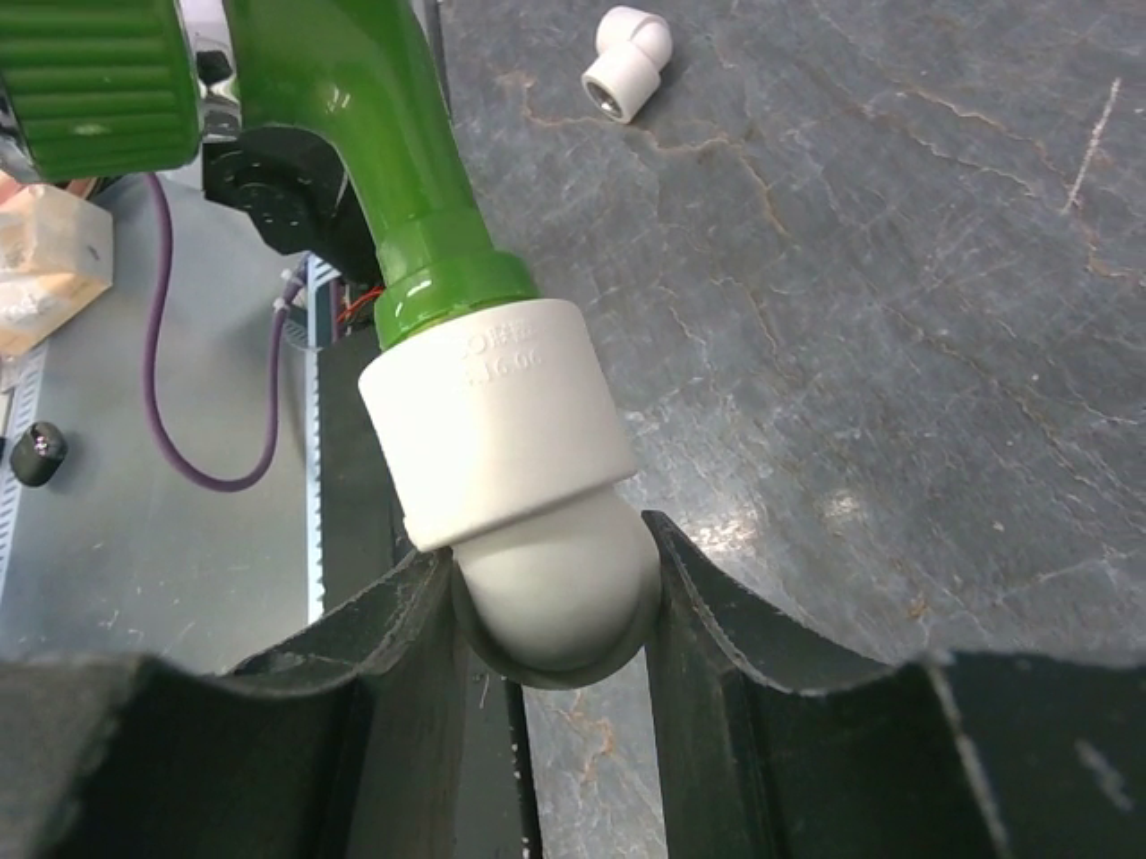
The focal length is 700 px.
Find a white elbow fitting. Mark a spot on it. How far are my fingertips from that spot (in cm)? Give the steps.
Where the fingertips would meet: at (560, 529), depth: about 14.9 cm
White elbow fitting: at (634, 40), depth: about 39.8 cm
Ahead = object depth - fingertip depth = 39.8 - 14.9 = 24.9 cm
Right of the fingertips: about 3.9 cm
Down from the fingertips: about -24.5 cm
Distance = sqrt(ahead^2 + right^2 + down^2) = sqrt(24.9^2 + 3.9^2 + (-24.5)^2) = 35.1 cm
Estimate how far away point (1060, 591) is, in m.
0.252
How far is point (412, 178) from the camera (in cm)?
10.9
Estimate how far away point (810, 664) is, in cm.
7.3
